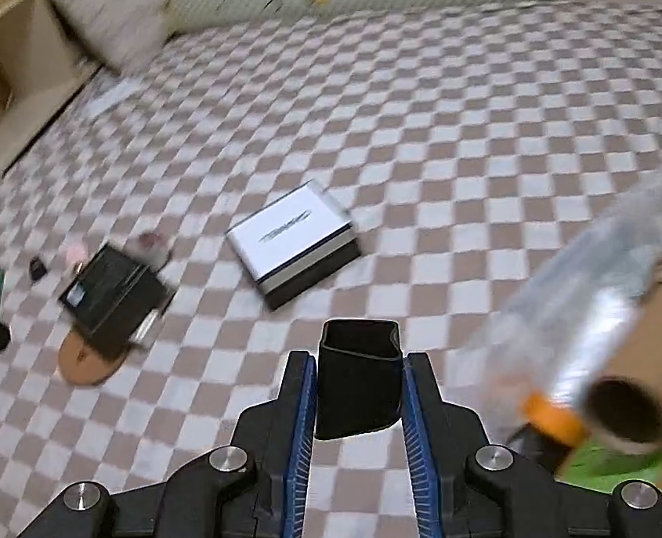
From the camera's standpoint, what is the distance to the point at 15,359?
0.510m

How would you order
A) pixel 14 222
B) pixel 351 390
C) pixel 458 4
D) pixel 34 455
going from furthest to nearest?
1. pixel 458 4
2. pixel 14 222
3. pixel 34 455
4. pixel 351 390

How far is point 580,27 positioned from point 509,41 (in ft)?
0.507

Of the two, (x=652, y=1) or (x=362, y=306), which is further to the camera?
(x=652, y=1)

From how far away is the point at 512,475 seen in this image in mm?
71

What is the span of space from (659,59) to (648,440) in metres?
0.768

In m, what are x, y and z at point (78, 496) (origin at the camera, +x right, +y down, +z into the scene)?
(-0.042, 0.038, 0.066)

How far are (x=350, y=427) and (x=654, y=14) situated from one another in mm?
1048

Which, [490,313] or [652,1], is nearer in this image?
[490,313]

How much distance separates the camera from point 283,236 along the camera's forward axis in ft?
1.617

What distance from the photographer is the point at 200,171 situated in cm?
68.1

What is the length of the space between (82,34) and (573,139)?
98.5cm

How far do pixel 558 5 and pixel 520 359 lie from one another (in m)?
0.902

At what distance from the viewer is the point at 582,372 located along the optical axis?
0.221 metres

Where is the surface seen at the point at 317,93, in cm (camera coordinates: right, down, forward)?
(-2.4, -28.4, 75.2)

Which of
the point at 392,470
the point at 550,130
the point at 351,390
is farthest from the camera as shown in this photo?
the point at 550,130

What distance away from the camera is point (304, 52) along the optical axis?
0.864m

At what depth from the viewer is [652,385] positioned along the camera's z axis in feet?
0.478

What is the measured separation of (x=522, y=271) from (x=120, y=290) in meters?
0.414

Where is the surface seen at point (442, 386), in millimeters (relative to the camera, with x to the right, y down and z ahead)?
(94, 101, 398)

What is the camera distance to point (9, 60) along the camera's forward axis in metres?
0.916

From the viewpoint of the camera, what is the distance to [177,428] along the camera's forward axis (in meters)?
0.426

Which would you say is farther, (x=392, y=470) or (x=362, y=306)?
(x=362, y=306)
